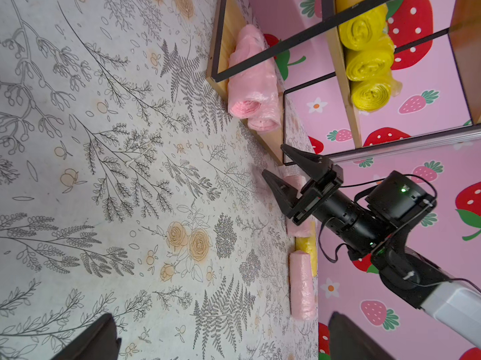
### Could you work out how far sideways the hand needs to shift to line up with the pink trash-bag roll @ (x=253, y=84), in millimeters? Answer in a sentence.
The sideways correction needed to align the end effector with the pink trash-bag roll @ (x=253, y=84) is 39 millimeters right.

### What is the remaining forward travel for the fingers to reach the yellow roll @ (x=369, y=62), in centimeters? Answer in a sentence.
The axial distance from the jaws to the yellow roll @ (x=369, y=62) is 26.5 centimeters.

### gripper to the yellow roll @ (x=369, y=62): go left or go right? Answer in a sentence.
Relative to the gripper, the yellow roll @ (x=369, y=62) is on the right.

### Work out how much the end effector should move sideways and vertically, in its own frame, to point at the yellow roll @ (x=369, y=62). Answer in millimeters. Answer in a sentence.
Aligning the claw with the yellow roll @ (x=369, y=62) in the end effector's frame takes 183 millimeters right and 100 millimeters up.

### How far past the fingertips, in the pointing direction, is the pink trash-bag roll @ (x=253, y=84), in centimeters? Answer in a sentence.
Only counting the approach direction, the pink trash-bag roll @ (x=253, y=84) is forward of the fingertip plane by 29.6 centimeters.

